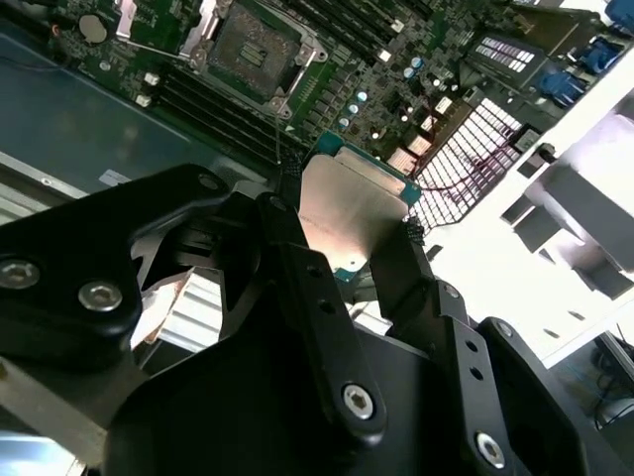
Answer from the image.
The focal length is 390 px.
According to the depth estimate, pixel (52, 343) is 5.8 centimeters from the camera.
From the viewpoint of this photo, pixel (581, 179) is 35.7 centimeters away.
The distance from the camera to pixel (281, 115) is 33.9 centimeters.
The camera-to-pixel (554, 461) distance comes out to 8.1 centimeters.
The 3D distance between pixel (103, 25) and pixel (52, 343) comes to 32.3 centimeters.
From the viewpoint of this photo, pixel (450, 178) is 27.8 centimeters away.
